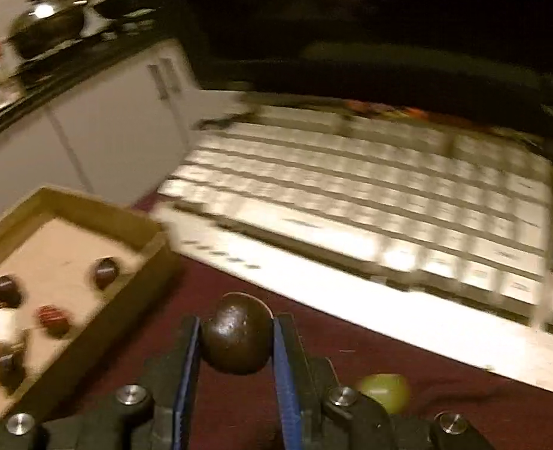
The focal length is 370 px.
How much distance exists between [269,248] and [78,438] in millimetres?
195

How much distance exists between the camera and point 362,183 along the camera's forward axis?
24.2 cm

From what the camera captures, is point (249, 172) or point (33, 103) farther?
point (33, 103)

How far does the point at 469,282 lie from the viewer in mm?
178

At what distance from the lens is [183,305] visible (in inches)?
9.03

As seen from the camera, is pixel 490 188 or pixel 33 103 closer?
pixel 490 188

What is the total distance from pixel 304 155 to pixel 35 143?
2.771ft

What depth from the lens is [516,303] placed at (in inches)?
6.45

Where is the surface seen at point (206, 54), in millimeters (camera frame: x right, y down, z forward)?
(-68, -175, 346)

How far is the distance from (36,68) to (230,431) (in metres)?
1.26

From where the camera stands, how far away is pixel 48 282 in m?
0.26

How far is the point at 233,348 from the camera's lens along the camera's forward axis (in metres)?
0.11

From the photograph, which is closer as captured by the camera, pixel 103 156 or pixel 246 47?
pixel 246 47

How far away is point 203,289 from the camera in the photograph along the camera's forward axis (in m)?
0.24

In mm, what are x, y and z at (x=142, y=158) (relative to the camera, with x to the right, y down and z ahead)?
(-418, -212, 1092)

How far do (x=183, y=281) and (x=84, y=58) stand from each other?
3.284 ft

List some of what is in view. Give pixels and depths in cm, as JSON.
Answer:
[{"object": "dark round fruit", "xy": [236, 334], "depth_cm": 10.9}, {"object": "white keyboard", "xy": [446, 222], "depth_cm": 20.6}, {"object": "box", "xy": [111, 318], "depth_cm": 20.0}, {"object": "green grape", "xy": [385, 390], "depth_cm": 15.0}]

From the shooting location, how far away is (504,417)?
0.14m
